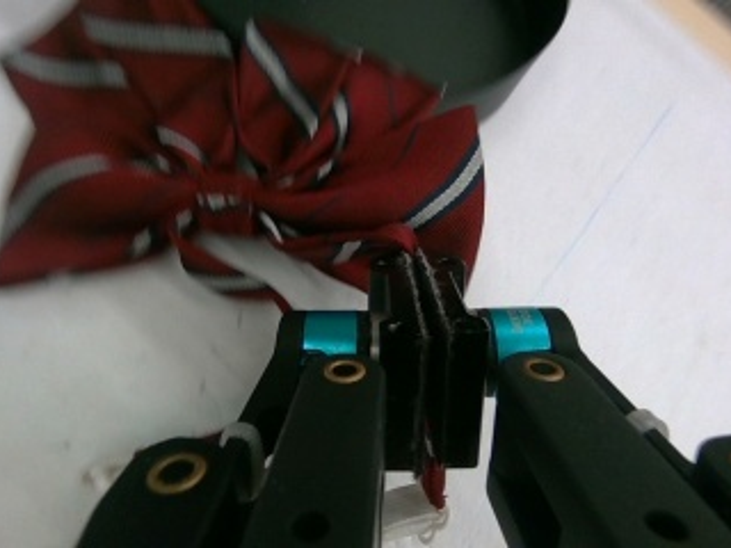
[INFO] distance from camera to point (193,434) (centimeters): 13.3
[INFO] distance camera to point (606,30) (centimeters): 23.6
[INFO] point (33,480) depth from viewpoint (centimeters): 12.1
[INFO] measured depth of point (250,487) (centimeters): 6.0
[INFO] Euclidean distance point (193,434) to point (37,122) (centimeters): 10.3
